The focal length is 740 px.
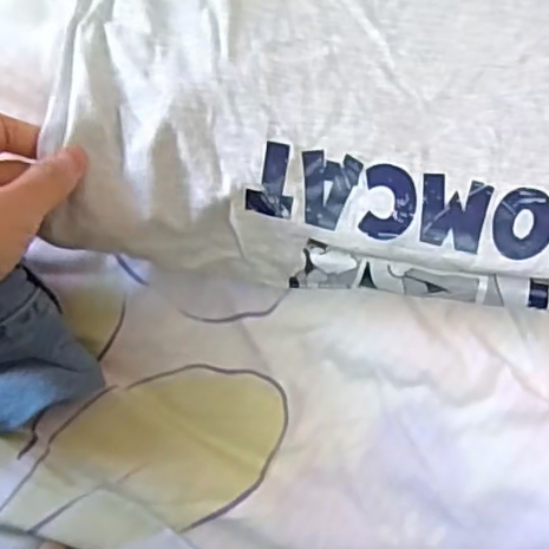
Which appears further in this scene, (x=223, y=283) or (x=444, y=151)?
(x=223, y=283)

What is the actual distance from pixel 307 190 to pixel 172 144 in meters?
0.069

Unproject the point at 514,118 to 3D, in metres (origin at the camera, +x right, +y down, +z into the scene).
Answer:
(0.131, -0.086, 0.395)

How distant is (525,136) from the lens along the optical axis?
389 mm

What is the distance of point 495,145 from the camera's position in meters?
0.385

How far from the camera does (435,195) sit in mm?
375

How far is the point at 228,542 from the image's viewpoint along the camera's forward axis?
0.411m

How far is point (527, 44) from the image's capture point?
41.0cm

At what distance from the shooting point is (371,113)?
38.6 centimetres

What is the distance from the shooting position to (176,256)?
40.0 centimetres

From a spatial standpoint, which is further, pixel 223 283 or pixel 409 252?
pixel 223 283

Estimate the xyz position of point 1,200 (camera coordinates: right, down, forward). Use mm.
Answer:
(-111, -31, 331)

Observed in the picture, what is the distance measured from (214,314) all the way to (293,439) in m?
0.085

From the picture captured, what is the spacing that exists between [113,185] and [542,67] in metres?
0.241

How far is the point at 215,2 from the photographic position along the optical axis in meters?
0.410

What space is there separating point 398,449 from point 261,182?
0.552ft

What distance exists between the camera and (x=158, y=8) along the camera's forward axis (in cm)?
41.0

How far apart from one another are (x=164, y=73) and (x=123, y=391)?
0.175 m

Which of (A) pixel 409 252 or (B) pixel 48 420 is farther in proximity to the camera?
(B) pixel 48 420

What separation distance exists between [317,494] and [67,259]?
19.1cm

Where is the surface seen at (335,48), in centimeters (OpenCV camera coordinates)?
(3.4, -12.2, 40.6)
